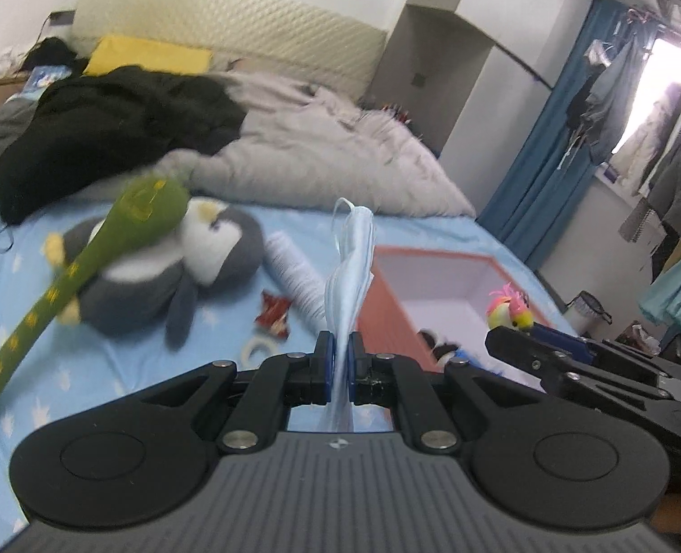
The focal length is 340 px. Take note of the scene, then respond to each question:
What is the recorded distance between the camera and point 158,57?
46.58 inches

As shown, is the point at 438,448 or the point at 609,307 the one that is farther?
the point at 609,307

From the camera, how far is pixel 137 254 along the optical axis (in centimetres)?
35.3

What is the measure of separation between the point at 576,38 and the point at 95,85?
2.720 metres

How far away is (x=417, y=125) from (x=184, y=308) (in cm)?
209.8

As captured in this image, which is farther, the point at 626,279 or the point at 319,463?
the point at 626,279

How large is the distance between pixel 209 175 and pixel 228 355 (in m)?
0.356

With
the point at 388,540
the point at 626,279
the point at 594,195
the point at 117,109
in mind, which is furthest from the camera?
the point at 594,195

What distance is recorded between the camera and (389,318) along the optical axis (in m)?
0.425

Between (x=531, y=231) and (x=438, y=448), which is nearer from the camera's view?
(x=438, y=448)

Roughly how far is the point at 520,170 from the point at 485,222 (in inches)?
20.10

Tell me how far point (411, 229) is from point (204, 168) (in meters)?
0.515

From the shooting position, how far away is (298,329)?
484 millimetres

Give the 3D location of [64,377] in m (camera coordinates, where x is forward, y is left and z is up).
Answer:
(0.280, 0.320, -0.122)

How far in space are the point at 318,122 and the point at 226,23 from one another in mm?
1039

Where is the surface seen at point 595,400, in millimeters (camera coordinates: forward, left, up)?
(102, -105, -52)

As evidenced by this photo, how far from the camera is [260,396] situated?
79mm

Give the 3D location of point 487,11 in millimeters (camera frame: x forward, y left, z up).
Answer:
(1253, -796, 1407)

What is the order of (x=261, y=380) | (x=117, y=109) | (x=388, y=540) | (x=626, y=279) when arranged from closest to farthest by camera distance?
(x=388, y=540) → (x=261, y=380) → (x=117, y=109) → (x=626, y=279)

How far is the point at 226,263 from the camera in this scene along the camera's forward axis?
42.7 centimetres

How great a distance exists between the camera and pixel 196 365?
37.6 cm

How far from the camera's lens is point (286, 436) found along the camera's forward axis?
0.062 meters

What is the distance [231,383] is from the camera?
0.293ft
